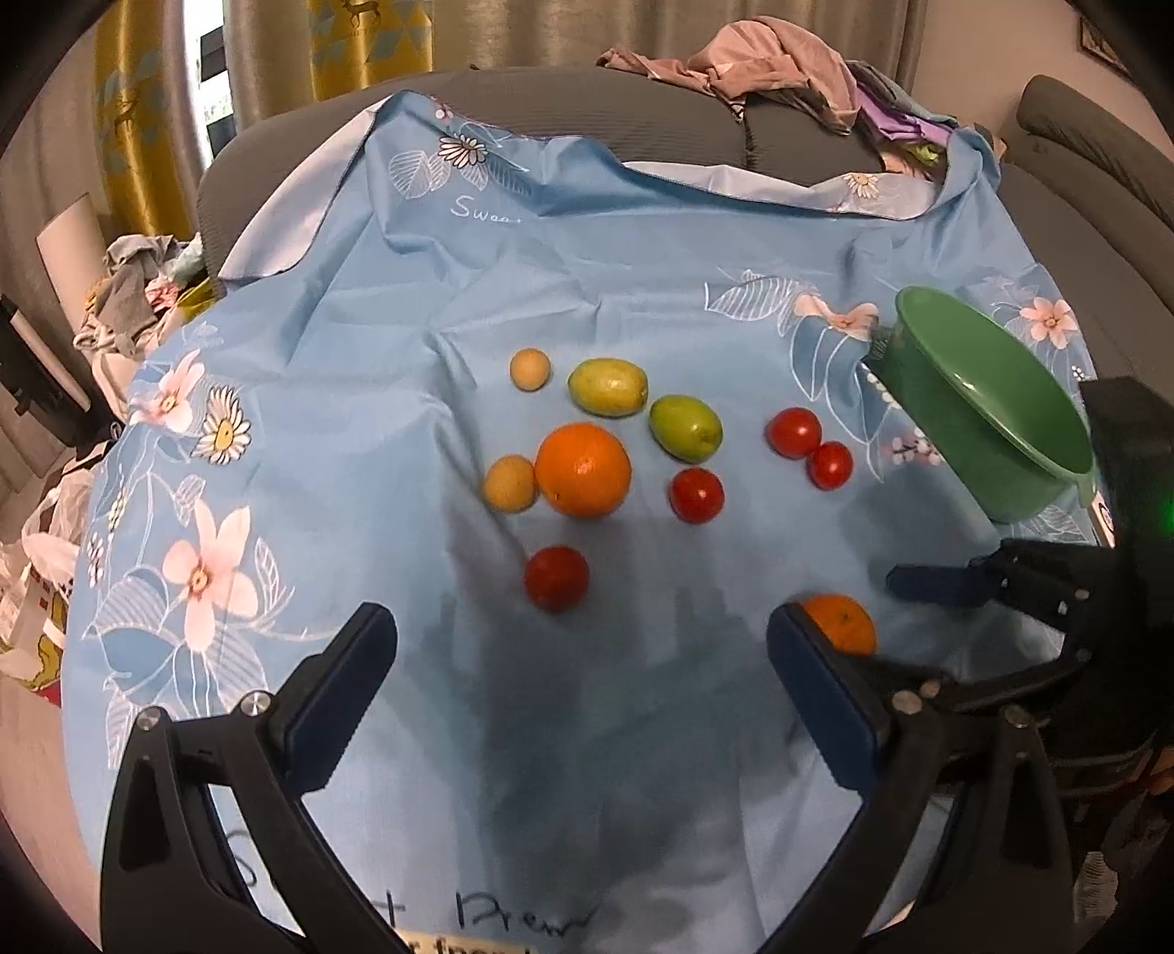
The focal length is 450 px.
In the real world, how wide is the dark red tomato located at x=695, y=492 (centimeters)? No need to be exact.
I'd put it at 3 cm.
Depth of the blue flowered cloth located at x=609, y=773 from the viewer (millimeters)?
Its depth is about 137 mm.
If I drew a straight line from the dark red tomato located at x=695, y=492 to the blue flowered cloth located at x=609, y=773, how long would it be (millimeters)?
Best guess: 131 mm.
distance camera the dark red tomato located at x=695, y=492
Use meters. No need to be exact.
I'd say 0.21 m.
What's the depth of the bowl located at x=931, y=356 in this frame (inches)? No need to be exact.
That's 8 in.
